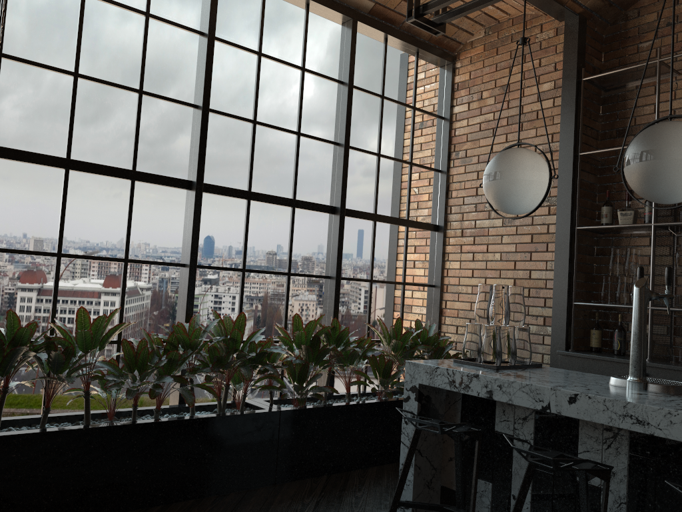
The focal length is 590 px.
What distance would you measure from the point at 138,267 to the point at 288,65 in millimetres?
1892

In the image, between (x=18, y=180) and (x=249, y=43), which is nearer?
(x=18, y=180)

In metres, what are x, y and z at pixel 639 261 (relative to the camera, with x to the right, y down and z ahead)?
(2.18, 0.04, 4.32)

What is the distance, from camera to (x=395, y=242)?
516cm

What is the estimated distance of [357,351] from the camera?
414 cm

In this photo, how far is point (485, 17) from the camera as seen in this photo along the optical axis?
16.8ft

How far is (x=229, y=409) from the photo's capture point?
3.79 metres

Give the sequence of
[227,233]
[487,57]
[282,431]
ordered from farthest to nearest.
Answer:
[487,57] > [227,233] > [282,431]

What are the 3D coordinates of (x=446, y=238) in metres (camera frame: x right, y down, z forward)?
(0.97, -0.16, 5.43)

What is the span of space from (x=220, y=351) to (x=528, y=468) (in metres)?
2.02

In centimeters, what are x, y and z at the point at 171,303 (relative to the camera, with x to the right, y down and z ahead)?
(-111, 31, 387)

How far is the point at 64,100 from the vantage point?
3.47m

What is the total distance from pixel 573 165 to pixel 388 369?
2.09 meters

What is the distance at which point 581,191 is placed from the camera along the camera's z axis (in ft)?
15.1

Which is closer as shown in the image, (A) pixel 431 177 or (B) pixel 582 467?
(B) pixel 582 467

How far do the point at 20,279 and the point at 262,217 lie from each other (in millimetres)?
1626

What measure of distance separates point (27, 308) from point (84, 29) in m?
1.68

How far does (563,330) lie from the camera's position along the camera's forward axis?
175 inches

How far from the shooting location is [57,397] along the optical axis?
344 cm

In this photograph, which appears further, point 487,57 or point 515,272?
point 487,57

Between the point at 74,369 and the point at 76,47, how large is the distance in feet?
6.23

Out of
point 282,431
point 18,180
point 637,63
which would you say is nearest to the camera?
point 18,180

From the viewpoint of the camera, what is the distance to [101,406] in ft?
11.8
